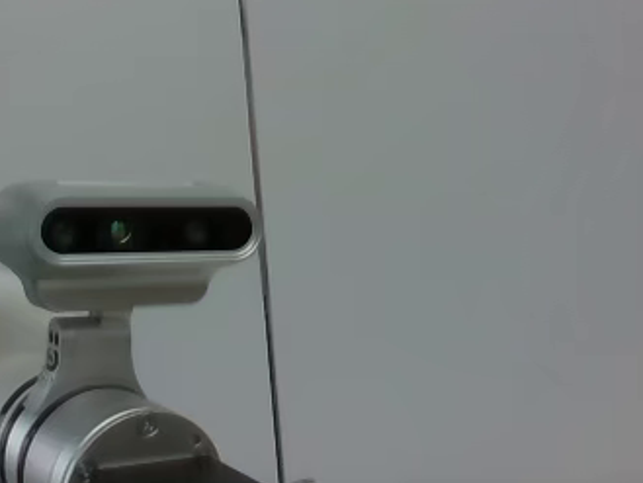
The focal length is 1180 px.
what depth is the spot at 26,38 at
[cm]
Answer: Around 78.5 cm.
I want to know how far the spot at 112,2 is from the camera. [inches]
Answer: The depth is 31.2 in.
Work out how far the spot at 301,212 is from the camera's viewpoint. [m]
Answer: Estimated at 0.820 m.
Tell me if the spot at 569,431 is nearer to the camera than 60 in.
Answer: yes
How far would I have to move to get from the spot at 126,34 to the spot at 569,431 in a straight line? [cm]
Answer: It comes to 41.7 cm.
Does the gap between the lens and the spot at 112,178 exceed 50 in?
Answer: no
